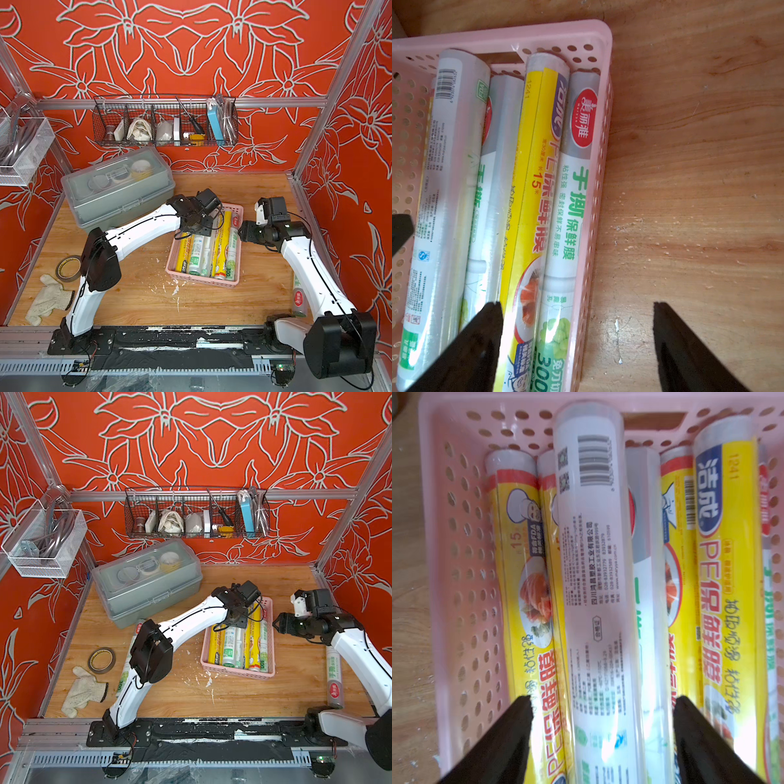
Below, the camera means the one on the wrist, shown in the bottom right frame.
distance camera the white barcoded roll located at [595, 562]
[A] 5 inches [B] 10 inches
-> A
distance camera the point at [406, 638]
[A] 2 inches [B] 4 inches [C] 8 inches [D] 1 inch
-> C
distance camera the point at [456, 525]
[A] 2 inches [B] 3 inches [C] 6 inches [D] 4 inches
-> C
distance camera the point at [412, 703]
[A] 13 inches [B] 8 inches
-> B
